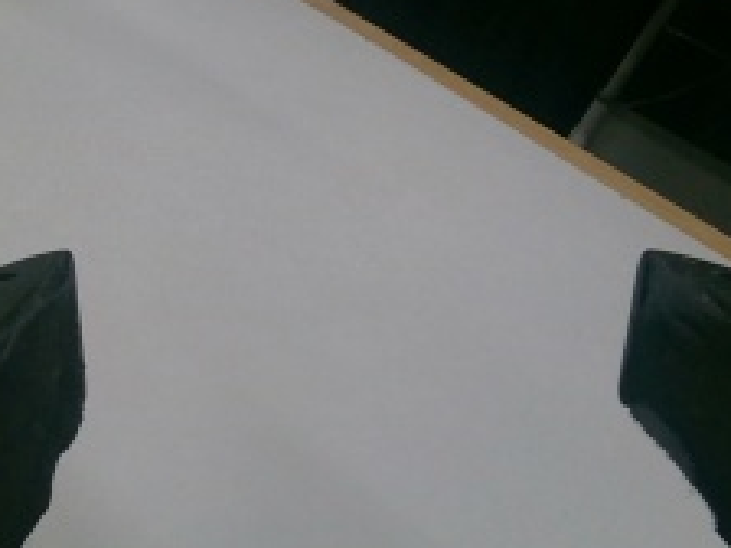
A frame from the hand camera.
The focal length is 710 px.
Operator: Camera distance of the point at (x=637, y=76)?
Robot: The camera is 168.8 centimeters from the point at (x=637, y=76).
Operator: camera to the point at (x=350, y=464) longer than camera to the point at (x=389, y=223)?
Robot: no
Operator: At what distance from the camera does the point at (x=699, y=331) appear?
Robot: I'd say 8.7 centimeters.
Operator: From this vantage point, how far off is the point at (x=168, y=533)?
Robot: I'd say 17.0 centimeters.
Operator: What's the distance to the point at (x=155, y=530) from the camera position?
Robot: Somewhere near 16.9 centimeters.
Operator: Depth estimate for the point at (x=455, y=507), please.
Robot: Around 21.4 centimeters.
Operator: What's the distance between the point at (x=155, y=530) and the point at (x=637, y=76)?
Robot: About 174.1 centimeters, straight-line.
